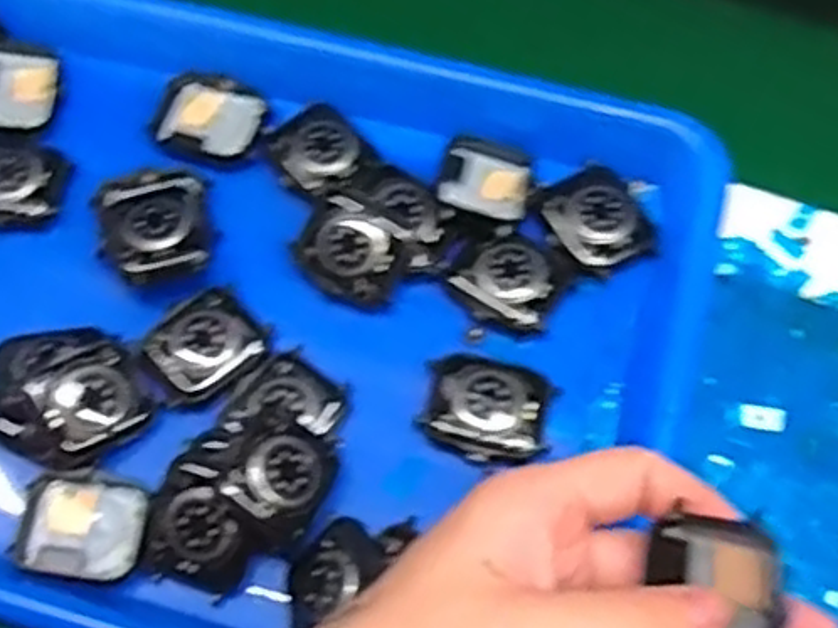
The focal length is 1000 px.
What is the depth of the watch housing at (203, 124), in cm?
41.8
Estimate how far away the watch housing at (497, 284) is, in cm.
37.6
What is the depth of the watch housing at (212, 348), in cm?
37.2
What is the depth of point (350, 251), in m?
0.374
